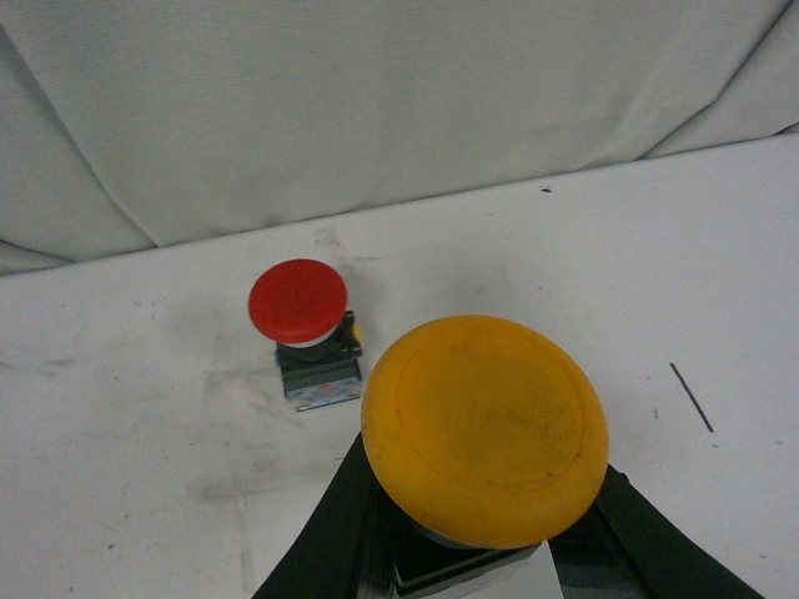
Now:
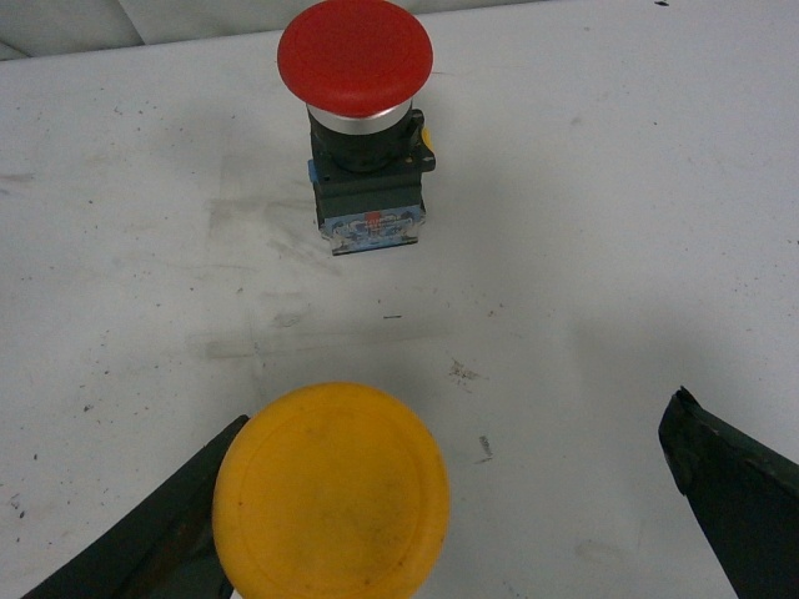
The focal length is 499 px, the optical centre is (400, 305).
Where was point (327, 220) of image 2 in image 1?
[290, 392]
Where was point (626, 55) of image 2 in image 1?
[519, 234]
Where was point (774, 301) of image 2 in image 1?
[631, 426]
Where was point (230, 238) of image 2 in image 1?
[220, 402]
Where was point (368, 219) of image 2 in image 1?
[320, 388]
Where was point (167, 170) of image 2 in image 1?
[173, 349]
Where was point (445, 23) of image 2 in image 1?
[380, 216]
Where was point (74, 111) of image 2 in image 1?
[104, 305]
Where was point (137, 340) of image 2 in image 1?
[150, 488]
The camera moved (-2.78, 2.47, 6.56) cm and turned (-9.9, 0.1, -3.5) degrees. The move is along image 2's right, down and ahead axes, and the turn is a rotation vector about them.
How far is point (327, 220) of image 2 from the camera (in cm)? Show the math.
Match in image 1: (290, 392)
Lens distortion: small
Without the rotation = (290, 392) rotated by (9.9, -0.1, 3.5) degrees = (288, 298)
Shift in y = 298 - 220 = 78 px
Pixels from centre = 298 - 305 = -7 px
Depth = (focal length * move down - pixels from centre * move ahead) / shift = (499 * 2.47 - (-7) * 6.56) / 78 = (1232.53 - (-45.92)) / 78 = 1278.45 / 78 = 16.4 cm
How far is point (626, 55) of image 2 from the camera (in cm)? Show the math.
Match in image 1: (519, 234)
Lens distortion: small
Without the rotation = (519, 234) rotated by (9.9, -0.1, 3.5) degrees = (530, 151)
Shift in x = 530 - 626 = -96 px
Pixels from centre = 530 - 400 = 130 px
Depth = (focal length * move right - pixels from centre * move ahead) / shift = (499 * (-2.78) - 130 * 6.56) / (-96) = (-1387.22 - 852.8) / (-96) = -2240.02 / (-96) = 23.3 cm
